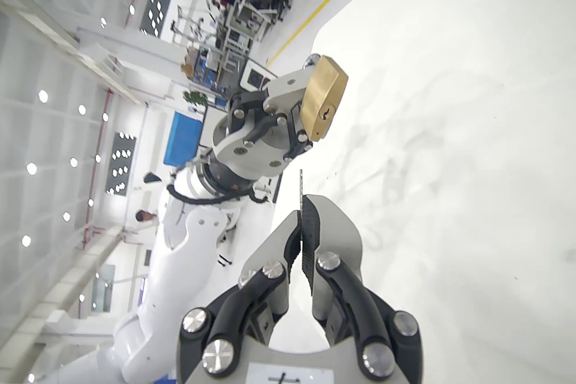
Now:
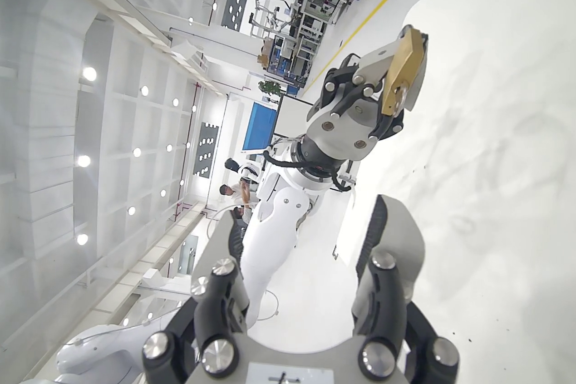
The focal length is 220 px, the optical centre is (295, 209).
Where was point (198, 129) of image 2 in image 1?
[110, 140]
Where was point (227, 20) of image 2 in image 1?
[146, 25]
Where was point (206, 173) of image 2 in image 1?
[123, 190]
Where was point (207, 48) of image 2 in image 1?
[122, 52]
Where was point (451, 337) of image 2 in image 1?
hidden
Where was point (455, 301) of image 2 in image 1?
hidden
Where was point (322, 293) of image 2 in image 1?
hidden
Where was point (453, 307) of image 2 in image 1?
hidden
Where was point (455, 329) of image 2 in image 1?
hidden
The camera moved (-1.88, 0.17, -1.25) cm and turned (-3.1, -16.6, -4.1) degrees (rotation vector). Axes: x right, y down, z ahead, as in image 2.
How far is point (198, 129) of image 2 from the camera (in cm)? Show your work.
Same point in image 1: (110, 140)
Lens distortion: too large to triangulate
Depth by eye ≈ 625.7 cm
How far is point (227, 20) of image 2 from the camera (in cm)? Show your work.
Same point in image 1: (146, 25)
Lens distortion: too large to triangulate
Depth by eye ≈ 514.8 cm
